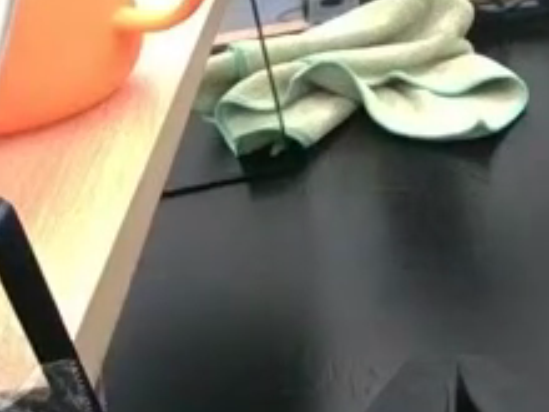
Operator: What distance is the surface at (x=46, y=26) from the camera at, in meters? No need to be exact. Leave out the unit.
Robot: 0.25
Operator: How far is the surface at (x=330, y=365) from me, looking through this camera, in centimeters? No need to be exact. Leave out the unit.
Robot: 36
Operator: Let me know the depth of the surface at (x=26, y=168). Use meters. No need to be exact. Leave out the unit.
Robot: 0.24
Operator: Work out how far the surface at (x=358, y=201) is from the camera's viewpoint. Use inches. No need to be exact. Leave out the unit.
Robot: 19
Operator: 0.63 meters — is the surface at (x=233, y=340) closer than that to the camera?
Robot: yes
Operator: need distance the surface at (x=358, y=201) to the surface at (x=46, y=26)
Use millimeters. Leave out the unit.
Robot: 277
